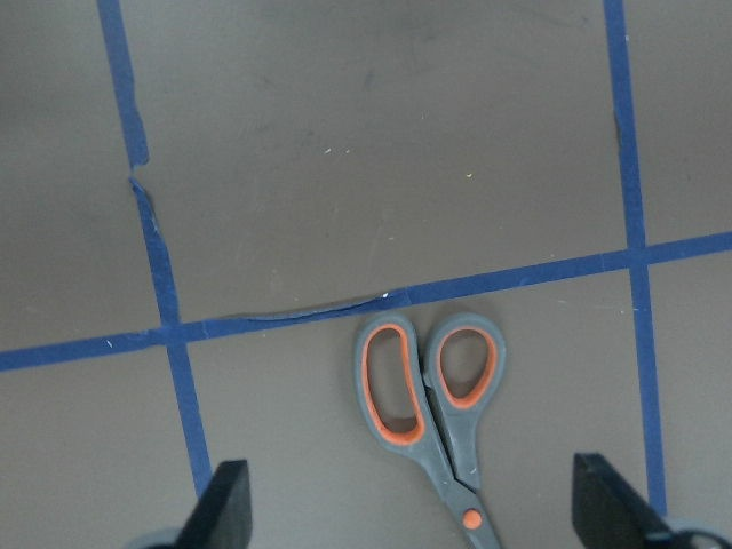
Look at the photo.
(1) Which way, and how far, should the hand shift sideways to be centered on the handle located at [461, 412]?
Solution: 0.034 metres right
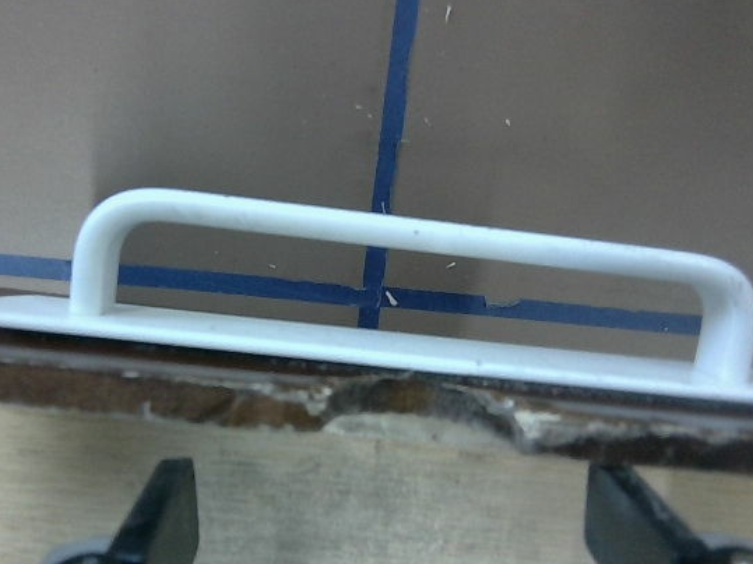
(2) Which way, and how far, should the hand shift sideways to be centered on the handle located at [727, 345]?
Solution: 0.084 metres right
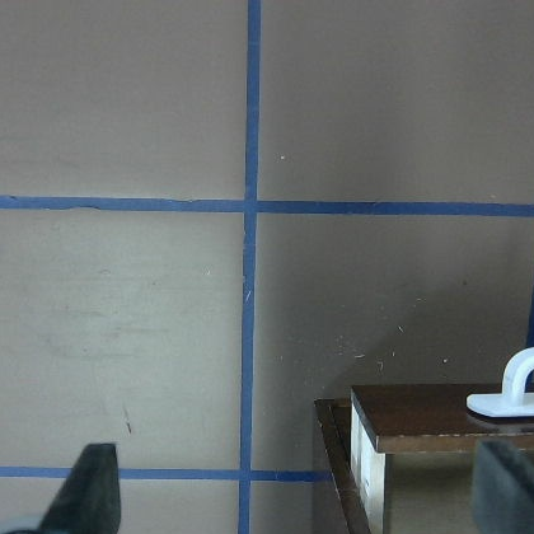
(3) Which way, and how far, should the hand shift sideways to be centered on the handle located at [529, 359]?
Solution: 0.140 metres right
